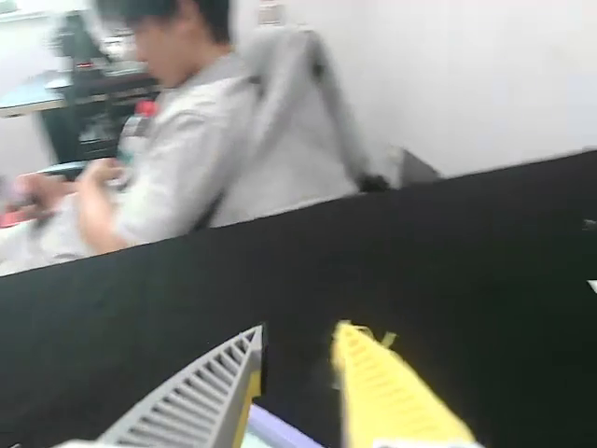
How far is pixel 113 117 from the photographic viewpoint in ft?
4.37

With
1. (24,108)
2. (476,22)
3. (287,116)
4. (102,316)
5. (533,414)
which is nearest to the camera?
(533,414)

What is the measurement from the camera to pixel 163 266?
501 mm

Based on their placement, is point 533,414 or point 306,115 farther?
point 306,115

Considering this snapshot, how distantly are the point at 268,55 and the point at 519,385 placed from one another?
2.114 feet

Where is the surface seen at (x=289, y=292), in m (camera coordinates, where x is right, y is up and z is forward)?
(0.001, -0.075, 0.440)

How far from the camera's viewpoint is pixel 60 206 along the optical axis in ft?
2.87

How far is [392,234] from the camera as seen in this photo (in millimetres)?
497

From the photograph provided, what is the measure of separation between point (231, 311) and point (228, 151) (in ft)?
1.04

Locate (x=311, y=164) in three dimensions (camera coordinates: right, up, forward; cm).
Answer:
(3.7, 9.3, 70.0)

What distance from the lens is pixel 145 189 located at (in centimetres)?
68.3

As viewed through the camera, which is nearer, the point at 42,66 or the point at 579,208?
the point at 579,208

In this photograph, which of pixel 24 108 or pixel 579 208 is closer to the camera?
pixel 579 208

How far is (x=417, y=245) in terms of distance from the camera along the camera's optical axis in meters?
0.48

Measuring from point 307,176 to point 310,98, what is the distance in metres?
0.13

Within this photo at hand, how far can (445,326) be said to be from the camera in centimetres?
38.3

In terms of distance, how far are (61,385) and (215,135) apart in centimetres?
40.4

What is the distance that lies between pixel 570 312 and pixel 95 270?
503mm

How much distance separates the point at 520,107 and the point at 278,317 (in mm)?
829

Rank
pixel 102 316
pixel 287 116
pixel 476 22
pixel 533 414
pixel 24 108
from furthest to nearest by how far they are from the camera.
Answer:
1. pixel 24 108
2. pixel 476 22
3. pixel 287 116
4. pixel 102 316
5. pixel 533 414

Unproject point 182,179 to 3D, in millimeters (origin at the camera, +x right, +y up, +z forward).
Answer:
(-168, 65, 669)

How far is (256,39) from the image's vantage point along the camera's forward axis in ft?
2.59

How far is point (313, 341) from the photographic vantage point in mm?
386
